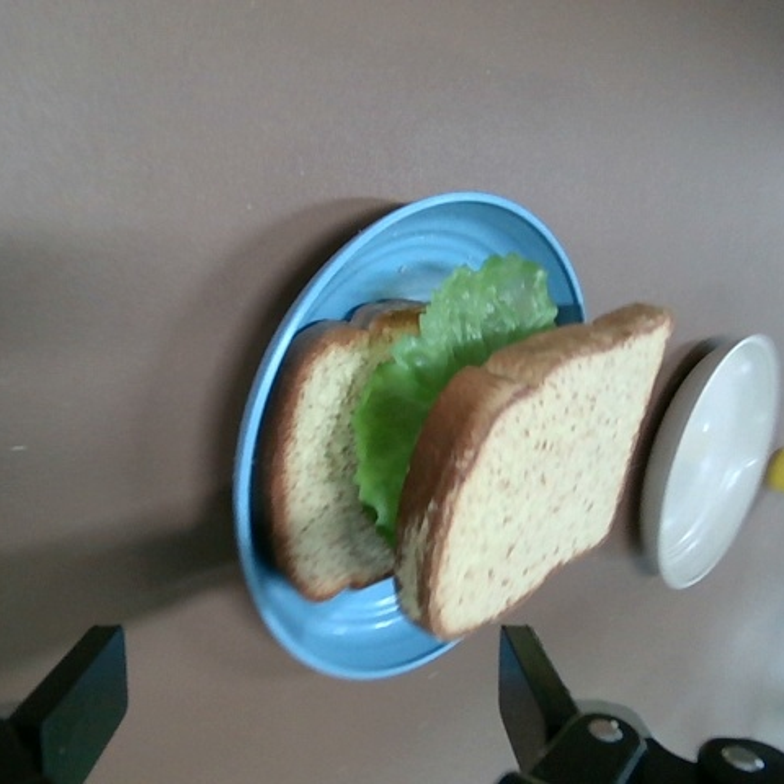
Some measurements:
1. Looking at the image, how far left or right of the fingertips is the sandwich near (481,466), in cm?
right: 4.9 cm
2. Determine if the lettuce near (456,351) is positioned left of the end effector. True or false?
false
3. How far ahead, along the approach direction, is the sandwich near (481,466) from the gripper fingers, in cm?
about 3.5 cm
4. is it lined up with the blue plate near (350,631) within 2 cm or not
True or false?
false
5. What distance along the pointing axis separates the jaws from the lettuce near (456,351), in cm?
about 6.6 cm
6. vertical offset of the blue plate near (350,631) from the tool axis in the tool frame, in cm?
down: 4.4 cm
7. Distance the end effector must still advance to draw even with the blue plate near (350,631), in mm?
about 98 mm
